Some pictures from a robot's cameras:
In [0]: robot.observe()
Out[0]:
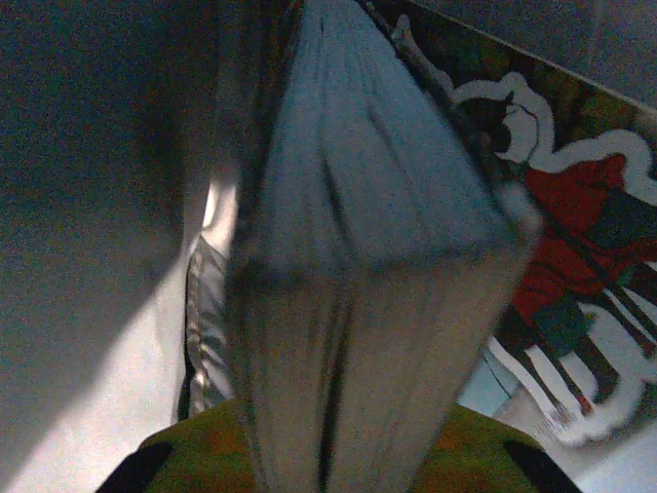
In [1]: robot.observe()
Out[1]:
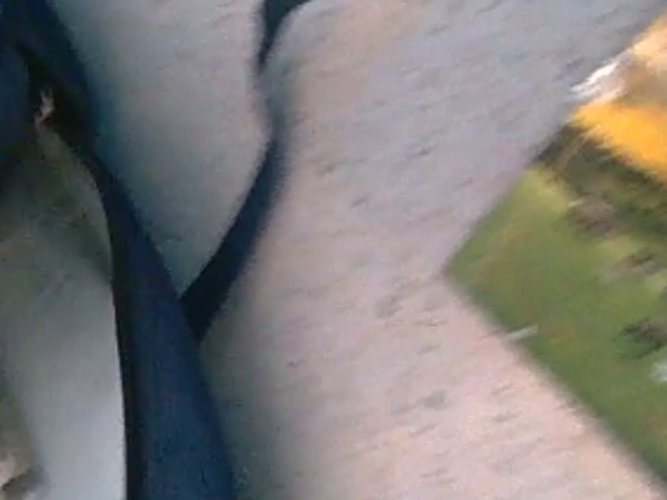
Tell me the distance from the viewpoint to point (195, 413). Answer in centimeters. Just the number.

25.5

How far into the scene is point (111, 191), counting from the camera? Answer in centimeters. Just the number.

28.3

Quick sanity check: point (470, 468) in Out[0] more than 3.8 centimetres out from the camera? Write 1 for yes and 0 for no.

1

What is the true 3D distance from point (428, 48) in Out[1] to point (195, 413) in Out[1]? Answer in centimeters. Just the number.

13.3

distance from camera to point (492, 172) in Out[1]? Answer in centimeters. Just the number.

26.9

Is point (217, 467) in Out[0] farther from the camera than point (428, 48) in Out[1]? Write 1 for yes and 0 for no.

0

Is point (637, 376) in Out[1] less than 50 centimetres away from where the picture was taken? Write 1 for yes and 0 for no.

1

